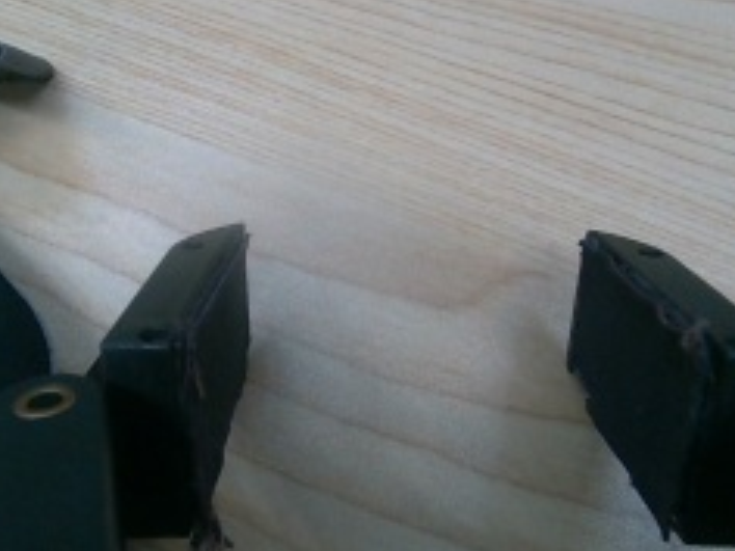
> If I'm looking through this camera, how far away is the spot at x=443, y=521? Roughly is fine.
I'd say 10 centimeters.
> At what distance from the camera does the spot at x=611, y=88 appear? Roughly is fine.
Roughly 14 centimeters from the viewpoint.
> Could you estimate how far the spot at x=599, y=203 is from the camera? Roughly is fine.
Approximately 13 centimeters.
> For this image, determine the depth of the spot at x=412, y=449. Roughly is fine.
10 centimeters or so.
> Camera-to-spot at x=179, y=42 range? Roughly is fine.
It's 14 centimeters away.
